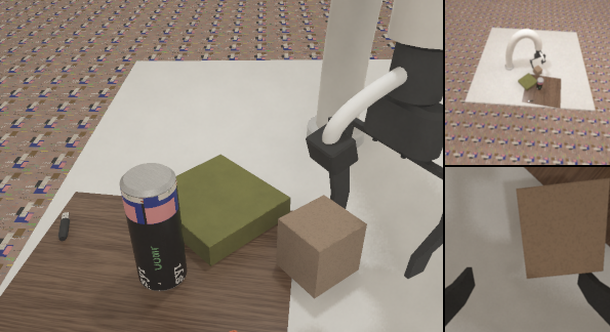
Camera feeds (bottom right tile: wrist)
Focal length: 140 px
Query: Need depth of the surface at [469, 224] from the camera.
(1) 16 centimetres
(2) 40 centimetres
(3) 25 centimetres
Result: 1
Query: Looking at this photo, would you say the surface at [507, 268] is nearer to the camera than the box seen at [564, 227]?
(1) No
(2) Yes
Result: 1
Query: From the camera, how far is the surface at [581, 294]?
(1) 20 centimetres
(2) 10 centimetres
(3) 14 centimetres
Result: 1
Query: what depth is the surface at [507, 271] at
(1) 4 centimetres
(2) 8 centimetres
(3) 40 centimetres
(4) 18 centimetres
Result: 4
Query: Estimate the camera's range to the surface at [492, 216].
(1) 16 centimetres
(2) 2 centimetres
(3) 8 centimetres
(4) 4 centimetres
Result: 1
